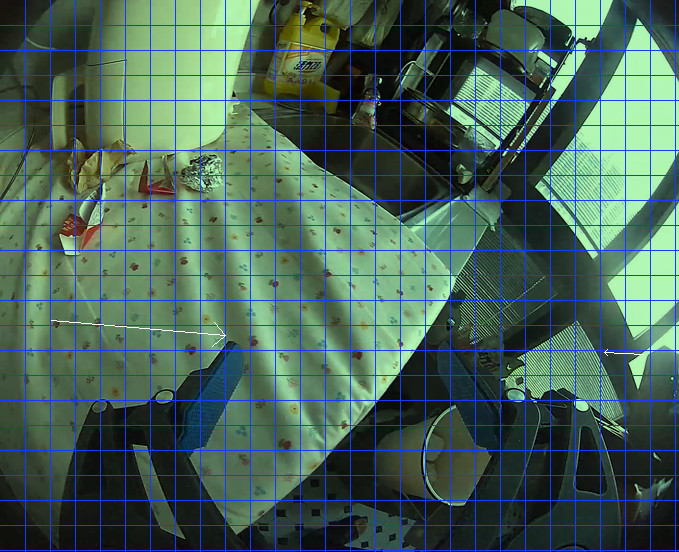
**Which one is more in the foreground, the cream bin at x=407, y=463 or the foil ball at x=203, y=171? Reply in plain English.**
For the cream bin at x=407, y=463 versus the foil ball at x=203, y=171, closer to the camera is the foil ball.

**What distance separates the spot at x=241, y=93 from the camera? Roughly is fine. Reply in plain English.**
The distance between the lens and the spot at x=241, y=93 is 45 centimetres.

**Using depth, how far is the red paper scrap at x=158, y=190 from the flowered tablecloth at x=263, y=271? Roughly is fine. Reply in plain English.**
Measured point to point, the red paper scrap at x=158, y=190 and the flowered tablecloth at x=263, y=271 are 14 centimetres apart.

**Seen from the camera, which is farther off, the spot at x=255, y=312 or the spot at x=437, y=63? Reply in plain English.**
For the spot at x=255, y=312 versus the spot at x=437, y=63, the deeper object is the spot at x=437, y=63.

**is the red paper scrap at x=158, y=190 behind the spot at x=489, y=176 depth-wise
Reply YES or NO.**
NO.

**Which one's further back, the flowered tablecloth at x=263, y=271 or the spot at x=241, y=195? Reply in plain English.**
In this photo, of the flowered tablecloth at x=263, y=271 and the spot at x=241, y=195, the more distant one is the spot at x=241, y=195.

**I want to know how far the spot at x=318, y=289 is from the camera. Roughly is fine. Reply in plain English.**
The camera is separated from the spot at x=318, y=289 by 21 centimetres.

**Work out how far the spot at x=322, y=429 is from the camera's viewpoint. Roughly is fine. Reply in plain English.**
The spot at x=322, y=429 sits 15 centimetres from the camera.

